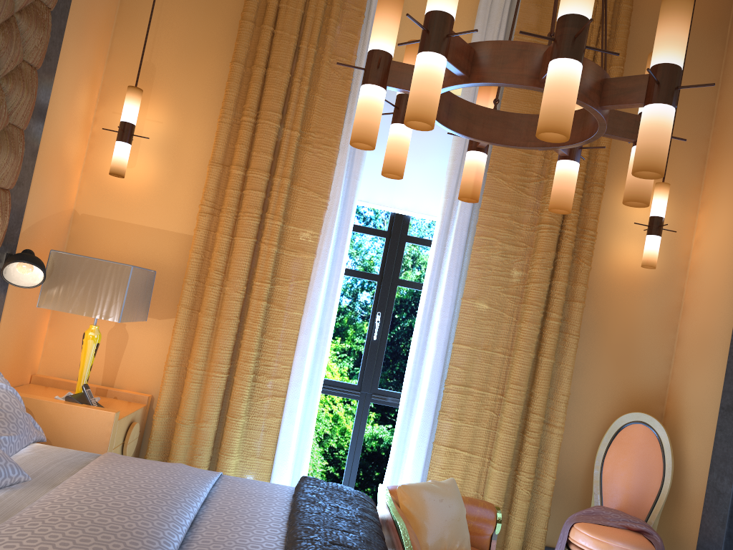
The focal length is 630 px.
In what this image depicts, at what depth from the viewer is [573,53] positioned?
1.64 meters

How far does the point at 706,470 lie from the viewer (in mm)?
3586

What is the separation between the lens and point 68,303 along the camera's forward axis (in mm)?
3185

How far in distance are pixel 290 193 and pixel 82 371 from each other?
5.03ft

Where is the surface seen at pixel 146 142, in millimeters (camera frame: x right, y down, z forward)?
(-1364, -901, 3932)

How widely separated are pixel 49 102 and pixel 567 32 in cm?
277

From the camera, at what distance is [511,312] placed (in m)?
3.92

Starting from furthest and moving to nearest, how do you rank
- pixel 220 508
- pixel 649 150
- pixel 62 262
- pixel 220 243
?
pixel 220 243
pixel 62 262
pixel 220 508
pixel 649 150

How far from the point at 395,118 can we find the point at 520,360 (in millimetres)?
1941

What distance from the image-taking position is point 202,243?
12.3 feet

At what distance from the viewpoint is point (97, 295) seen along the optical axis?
10.5ft

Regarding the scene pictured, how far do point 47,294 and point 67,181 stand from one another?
0.87m

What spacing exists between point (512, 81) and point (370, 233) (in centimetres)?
245

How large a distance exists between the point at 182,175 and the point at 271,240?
0.74 metres

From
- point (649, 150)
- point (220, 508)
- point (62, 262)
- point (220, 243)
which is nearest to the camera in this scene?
point (649, 150)

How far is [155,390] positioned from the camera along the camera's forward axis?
388 centimetres

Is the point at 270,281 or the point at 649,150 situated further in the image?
the point at 270,281

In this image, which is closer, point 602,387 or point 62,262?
point 62,262

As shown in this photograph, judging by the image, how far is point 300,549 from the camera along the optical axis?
208cm

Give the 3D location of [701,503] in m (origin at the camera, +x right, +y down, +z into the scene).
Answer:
(1.89, 1.21, 3.58)

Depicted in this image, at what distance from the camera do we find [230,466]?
3.68m

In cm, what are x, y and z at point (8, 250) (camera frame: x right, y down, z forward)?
(-175, -19, 309)

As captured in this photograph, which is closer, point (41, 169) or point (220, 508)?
point (220, 508)
